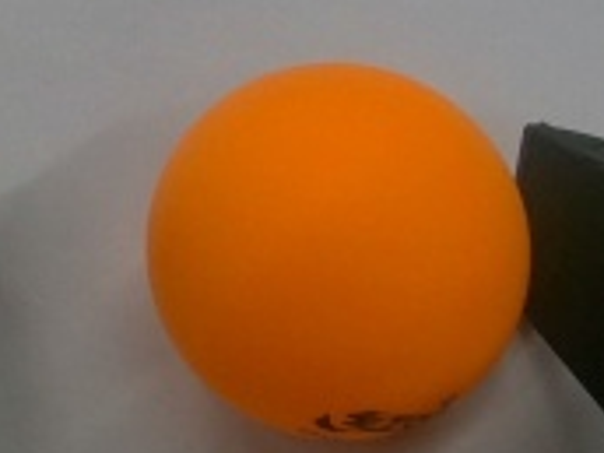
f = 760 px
| pixel (71, 447) z-depth | 92 mm |
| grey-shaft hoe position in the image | can't see any grey-shaft hoe |
| the orange ball @ (335, 251) observed depth | 71 mm |
| depth reading for pixel (230, 152) | 74 mm |
